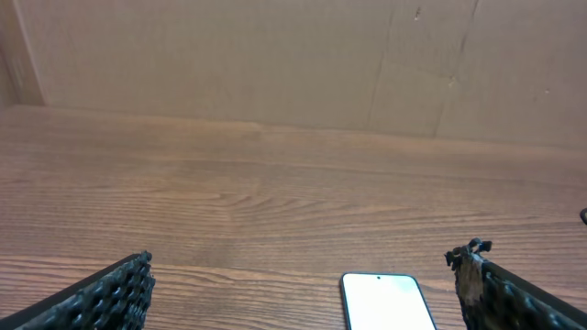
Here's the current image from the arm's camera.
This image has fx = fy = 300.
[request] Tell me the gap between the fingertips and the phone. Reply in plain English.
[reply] The gap is 21.1 centimeters.
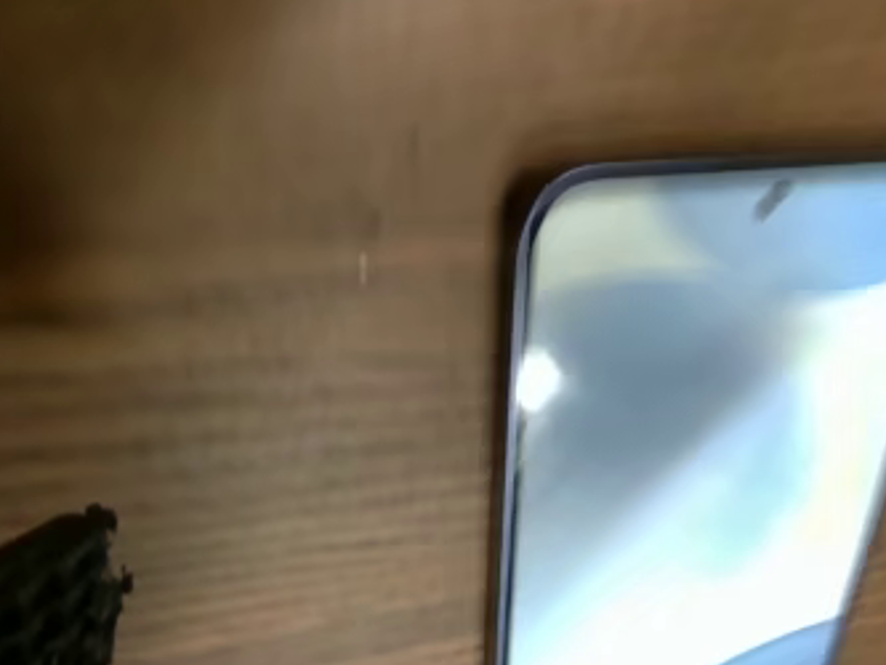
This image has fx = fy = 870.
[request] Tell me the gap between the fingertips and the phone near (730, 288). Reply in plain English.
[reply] The gap is 5.7 centimeters.
